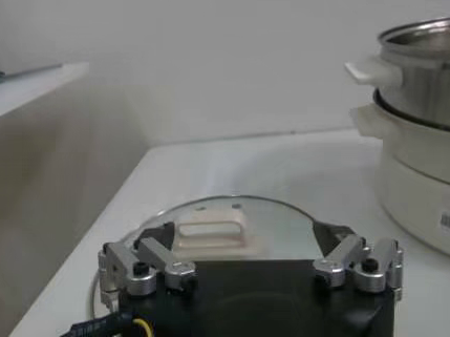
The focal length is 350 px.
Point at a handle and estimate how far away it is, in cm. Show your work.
Location: (371, 71)
Edge pixels: (347, 71), (401, 71)
Apparent size = 401 - 347 = 54 px
Real size ≈ 5.5 cm
Distance = focal length * real size / apparent size = 350 * 5.5 / 54 = 35.6 cm
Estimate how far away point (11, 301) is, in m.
1.055
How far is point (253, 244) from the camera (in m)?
0.392
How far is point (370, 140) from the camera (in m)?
0.655
